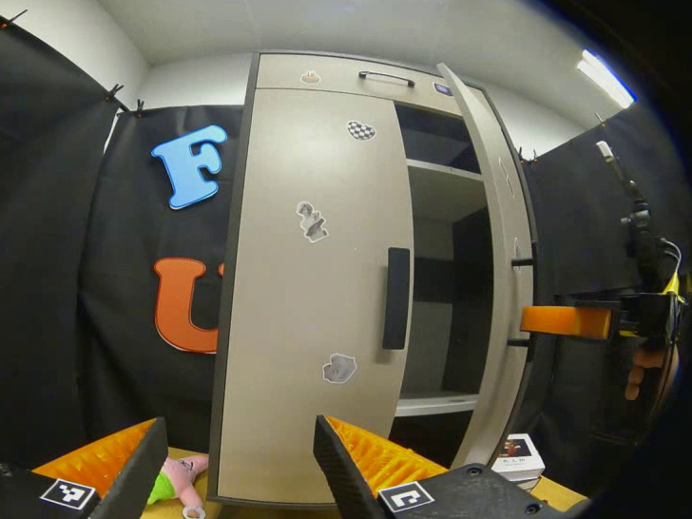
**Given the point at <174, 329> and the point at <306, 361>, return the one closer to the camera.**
The point at <306, 361>

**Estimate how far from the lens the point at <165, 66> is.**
Around 128.8 cm

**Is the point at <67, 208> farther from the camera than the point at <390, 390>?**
Yep

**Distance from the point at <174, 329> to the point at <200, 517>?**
Around 54.0 cm

